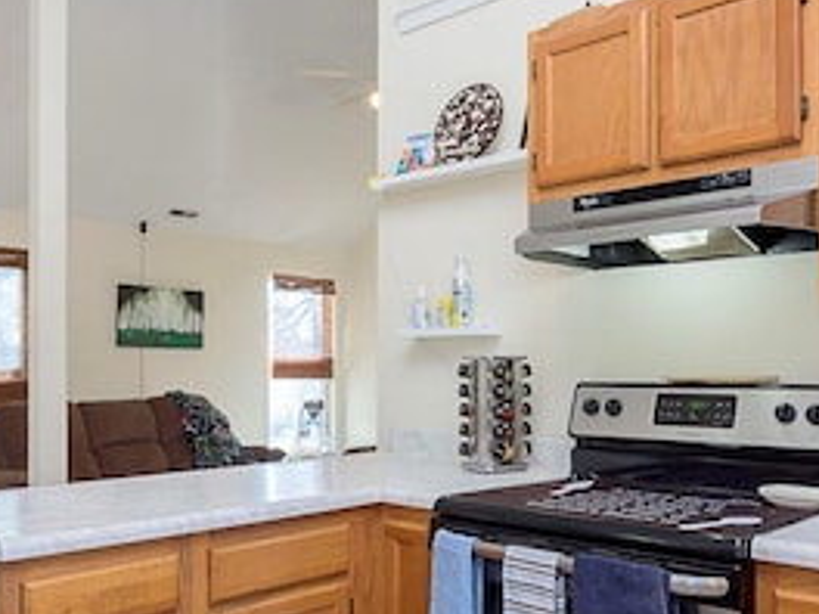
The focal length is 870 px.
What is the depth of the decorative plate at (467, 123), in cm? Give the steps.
Opposite edges: (468, 84), (468, 160)
Actual span ~ 24.5 cm
Apparent span = 160 - 84 = 76 px
Depth = focal length * actual span / apparent span = 870 * 24.5 / 76 = 280.5 cm
